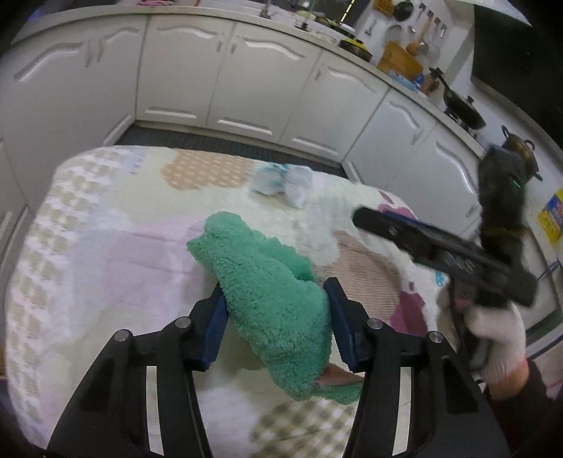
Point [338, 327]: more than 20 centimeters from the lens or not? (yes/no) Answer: no
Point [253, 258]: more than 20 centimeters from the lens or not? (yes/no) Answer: no
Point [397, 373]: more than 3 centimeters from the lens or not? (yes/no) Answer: yes
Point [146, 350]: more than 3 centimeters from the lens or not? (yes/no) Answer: yes
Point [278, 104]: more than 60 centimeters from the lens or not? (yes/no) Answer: yes
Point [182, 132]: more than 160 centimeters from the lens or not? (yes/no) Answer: no
